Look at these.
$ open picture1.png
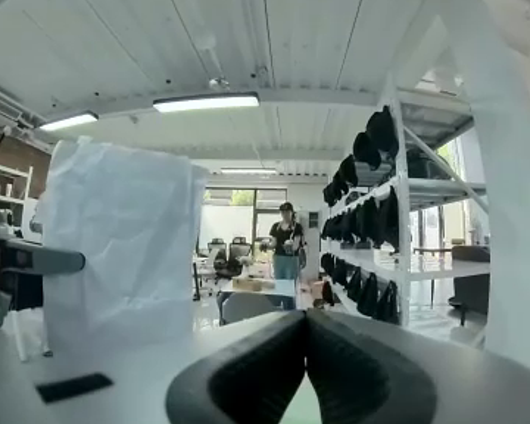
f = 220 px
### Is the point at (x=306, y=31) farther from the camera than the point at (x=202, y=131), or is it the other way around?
the point at (x=202, y=131)

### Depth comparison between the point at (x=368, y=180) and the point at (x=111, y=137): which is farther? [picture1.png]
the point at (x=111, y=137)

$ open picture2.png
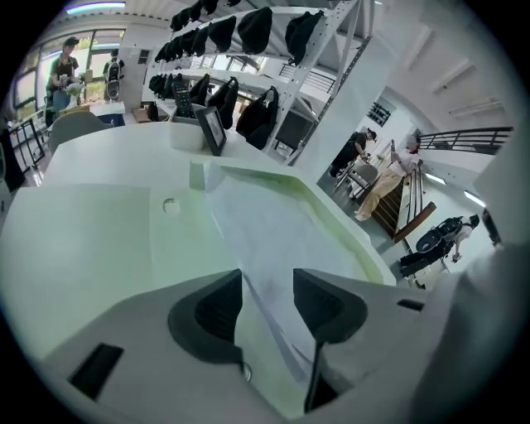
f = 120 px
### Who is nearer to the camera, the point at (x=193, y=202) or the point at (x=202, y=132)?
the point at (x=193, y=202)

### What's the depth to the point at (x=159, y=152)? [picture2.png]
approximately 0.7 feet

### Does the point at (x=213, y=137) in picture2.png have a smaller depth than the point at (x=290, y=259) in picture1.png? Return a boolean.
true

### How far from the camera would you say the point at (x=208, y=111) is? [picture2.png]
approximately 0.8 feet

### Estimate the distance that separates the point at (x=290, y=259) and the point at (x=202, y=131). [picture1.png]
approximately 8.4 feet

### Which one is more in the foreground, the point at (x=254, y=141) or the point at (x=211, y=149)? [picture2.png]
the point at (x=211, y=149)

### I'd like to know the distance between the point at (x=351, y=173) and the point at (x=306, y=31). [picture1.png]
approximately 4.2 feet

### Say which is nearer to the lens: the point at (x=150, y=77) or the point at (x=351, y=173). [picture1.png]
the point at (x=351, y=173)

